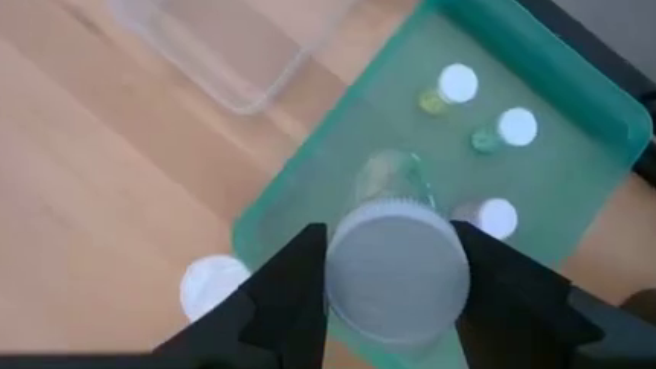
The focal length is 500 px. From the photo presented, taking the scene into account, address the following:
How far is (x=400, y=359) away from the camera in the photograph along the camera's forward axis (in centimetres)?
36.6

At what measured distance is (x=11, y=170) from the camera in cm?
36.4

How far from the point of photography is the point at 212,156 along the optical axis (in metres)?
0.380

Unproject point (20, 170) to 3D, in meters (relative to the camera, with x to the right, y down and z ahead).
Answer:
(-0.227, -0.011, 0.365)

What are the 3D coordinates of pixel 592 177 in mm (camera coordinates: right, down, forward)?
(215, -6, 394)

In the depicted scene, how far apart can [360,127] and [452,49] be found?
0.338 ft

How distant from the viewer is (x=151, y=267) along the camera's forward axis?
1.211 feet

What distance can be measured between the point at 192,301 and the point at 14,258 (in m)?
0.153

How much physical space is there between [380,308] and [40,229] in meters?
0.349

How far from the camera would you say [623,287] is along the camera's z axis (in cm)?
40.6

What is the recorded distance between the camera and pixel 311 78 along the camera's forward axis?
0.392 metres

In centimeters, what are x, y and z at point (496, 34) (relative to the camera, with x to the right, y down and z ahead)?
(13.5, -12.0, 38.7)

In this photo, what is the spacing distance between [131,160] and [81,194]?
43mm

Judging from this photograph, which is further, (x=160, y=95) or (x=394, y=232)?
(x=160, y=95)

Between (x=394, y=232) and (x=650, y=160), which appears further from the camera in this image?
(x=650, y=160)

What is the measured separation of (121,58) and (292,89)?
133mm

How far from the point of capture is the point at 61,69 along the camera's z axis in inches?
14.69

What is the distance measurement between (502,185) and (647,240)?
13.7 centimetres

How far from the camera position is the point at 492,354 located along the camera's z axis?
0.082 meters

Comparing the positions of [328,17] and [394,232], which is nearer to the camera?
[394,232]

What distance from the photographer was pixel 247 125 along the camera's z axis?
0.384 m
